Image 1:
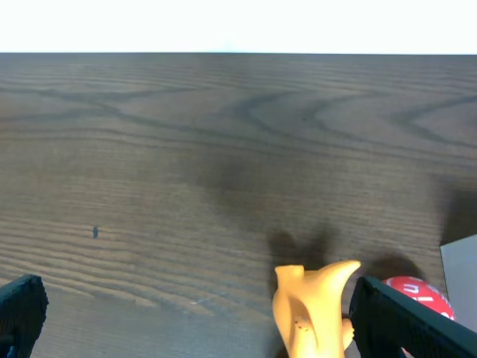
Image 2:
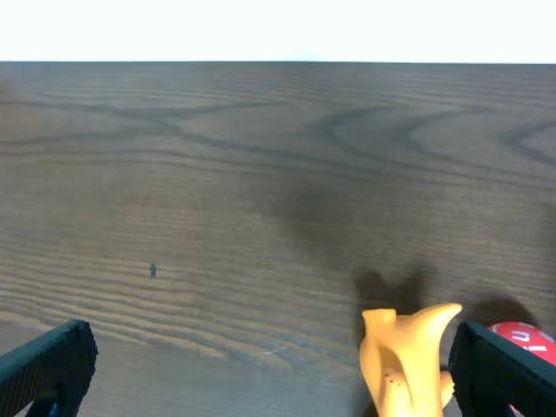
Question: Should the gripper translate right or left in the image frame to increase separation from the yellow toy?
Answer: Left

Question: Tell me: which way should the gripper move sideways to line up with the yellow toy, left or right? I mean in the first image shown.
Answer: Right

